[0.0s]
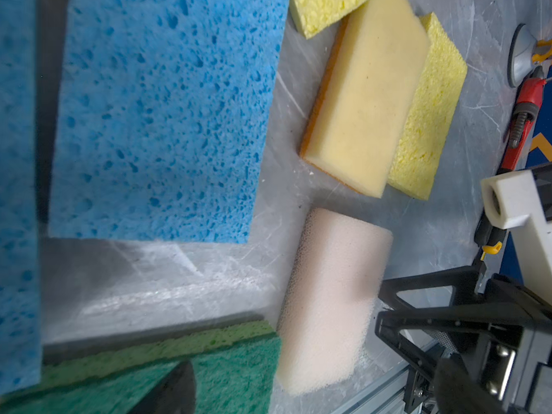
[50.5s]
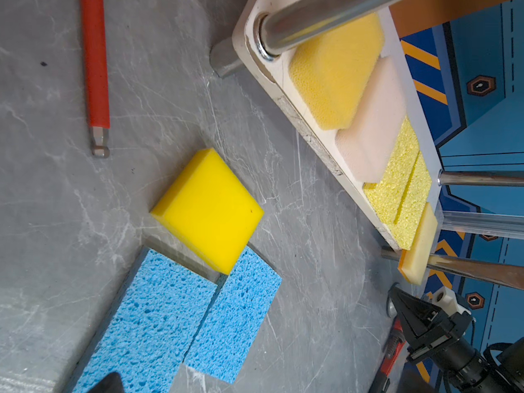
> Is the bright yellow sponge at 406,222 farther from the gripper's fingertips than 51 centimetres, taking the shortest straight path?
No.
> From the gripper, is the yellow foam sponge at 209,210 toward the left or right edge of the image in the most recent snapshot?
Left.
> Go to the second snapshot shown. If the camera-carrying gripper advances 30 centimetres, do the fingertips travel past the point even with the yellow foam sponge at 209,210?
Yes.
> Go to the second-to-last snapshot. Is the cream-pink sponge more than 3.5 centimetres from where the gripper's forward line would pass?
No.
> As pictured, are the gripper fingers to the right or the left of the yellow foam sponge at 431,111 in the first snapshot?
Left.
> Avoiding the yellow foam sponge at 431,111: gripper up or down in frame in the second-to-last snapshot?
Down.
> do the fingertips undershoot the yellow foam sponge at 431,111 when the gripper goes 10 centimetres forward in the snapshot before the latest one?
Yes.
